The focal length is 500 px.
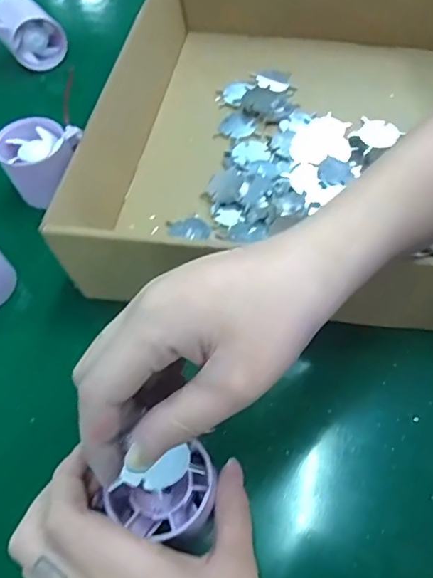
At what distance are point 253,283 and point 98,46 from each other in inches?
82.97

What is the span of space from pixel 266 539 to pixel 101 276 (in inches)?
7.69

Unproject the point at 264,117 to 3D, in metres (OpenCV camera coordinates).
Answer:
(0.048, -0.160, 0.463)

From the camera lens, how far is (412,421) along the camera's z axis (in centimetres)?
30.6

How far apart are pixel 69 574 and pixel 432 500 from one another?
198mm

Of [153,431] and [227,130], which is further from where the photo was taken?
[227,130]

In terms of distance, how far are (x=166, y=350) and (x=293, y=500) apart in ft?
0.490

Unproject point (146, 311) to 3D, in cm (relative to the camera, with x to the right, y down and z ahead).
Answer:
(-2.6, 0.9, 20.3)

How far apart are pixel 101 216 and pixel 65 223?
0.065 metres

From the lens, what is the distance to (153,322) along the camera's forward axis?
20.1cm

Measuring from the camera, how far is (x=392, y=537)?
0.902ft

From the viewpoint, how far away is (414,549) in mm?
270

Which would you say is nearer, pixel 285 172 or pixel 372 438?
pixel 372 438

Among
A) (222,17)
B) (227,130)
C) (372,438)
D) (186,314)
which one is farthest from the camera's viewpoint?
(222,17)

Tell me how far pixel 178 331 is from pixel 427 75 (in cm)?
43.4

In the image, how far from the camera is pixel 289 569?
264 mm

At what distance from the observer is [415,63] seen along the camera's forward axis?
19.38 inches

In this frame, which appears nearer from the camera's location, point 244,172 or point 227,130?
point 244,172

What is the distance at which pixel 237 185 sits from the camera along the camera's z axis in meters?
0.411

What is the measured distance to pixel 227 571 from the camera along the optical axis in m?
0.243

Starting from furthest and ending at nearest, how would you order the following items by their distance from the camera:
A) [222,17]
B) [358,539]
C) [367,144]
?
[222,17] > [367,144] > [358,539]

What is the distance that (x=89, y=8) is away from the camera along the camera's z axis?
6.793 ft

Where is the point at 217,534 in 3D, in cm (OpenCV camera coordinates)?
(0.3, 12.4, 25.6)
